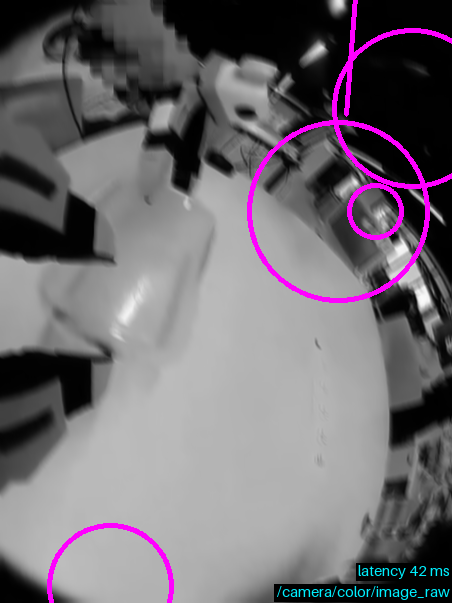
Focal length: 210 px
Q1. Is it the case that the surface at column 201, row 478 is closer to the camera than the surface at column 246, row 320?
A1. yes

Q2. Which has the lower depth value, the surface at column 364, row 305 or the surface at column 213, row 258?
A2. surface at column 213, row 258

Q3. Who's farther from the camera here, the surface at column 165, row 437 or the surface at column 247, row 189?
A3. surface at column 247, row 189

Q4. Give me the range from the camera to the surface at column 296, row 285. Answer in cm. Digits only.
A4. 40.5

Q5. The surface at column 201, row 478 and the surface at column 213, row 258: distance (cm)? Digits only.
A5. 27.9

